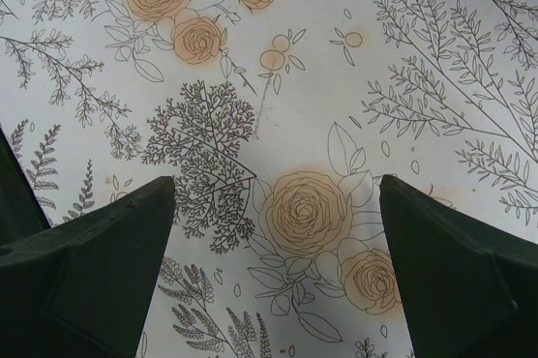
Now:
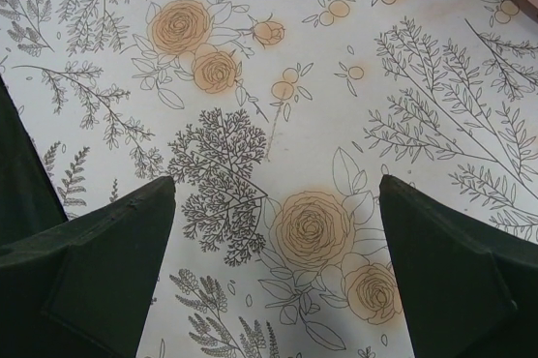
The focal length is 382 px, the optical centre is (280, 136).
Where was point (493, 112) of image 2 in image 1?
[506, 82]
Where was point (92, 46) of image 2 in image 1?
[60, 13]
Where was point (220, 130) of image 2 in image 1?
[203, 104]
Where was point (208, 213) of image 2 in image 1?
[192, 196]
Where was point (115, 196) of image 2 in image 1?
[90, 179]
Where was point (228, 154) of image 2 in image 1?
[213, 131]
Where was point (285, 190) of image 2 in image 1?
[276, 170]
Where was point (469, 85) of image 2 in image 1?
[479, 52]
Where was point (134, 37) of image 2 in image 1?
[106, 2]
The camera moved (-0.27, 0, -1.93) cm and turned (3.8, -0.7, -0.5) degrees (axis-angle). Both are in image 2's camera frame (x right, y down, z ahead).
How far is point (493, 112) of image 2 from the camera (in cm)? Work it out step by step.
In image 1: (506, 82)
Lens distortion: small
With the camera's turn undone = (506, 82) rotated by (-3.8, 0.7, 0.5) degrees = (511, 109)
Disparity in x = 511 - 493 = 18 px
Pixels from centre = 511 - 280 = 231 px
Depth = (focal length * move right - pixels from centre * move ahead) / disparity = (382 * (-0.27) - 231 * (-1.93)) / 18 = (-103.14 - (-445.83)) / 18 = 342.69 / 18 = 19.0 cm
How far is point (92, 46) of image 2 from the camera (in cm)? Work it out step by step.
In image 1: (60, 13)
Lens distortion: small
With the camera's turn undone = (60, 13) rotated by (-3.8, 0.7, 0.5) degrees = (71, 39)
Disparity in x = 71 - 92 = -21 px
Pixels from centre = 71 - 280 = -209 px
Depth = (focal length * move right - pixels from centre * move ahead) / disparity = (382 * (-0.27) - (-209) * (-1.93)) / (-21) = (-103.14 - 403.37) / (-21) = -506.51 / (-21) = 24.1 cm
